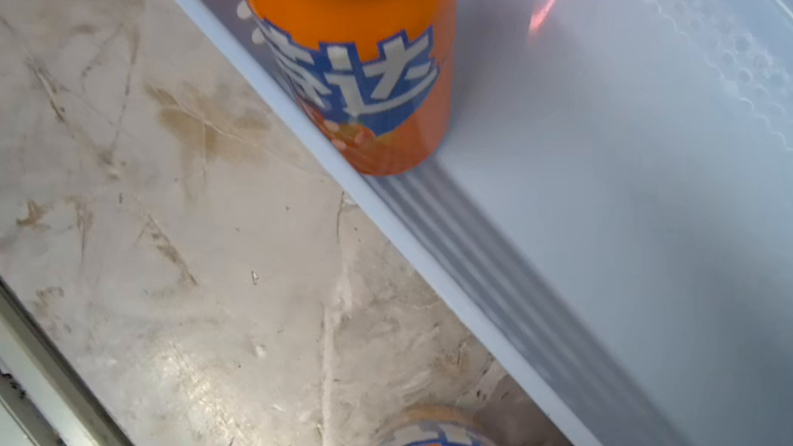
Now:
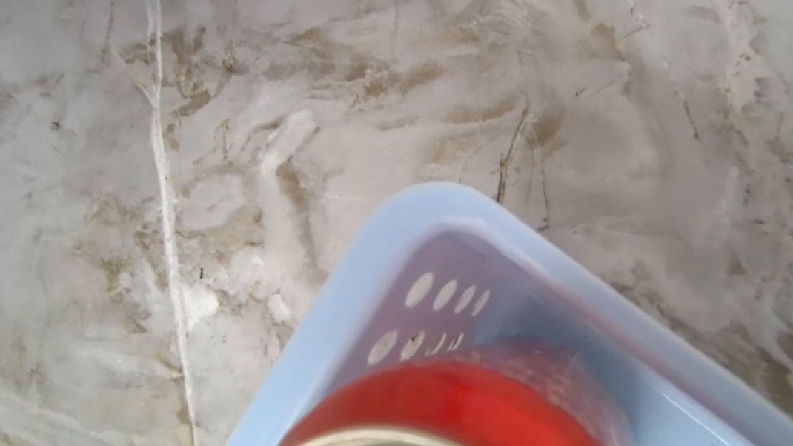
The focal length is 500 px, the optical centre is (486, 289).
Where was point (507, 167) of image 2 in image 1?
out of view
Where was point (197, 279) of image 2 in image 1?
out of view
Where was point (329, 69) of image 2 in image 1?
out of view
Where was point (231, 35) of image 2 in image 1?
out of view
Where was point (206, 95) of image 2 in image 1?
out of view
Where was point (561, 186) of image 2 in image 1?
out of view
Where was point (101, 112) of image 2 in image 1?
out of view
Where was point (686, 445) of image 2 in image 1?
out of view
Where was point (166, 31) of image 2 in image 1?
out of view
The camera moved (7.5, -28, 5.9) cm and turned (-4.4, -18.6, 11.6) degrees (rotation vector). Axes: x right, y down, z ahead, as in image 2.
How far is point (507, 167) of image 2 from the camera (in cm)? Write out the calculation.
In image 1: out of view, so can't triangulate
Depth by eye ≈ 17.7 cm
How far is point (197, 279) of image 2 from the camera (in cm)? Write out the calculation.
In image 1: out of view, so can't triangulate
Depth by eye ≈ 20.7 cm
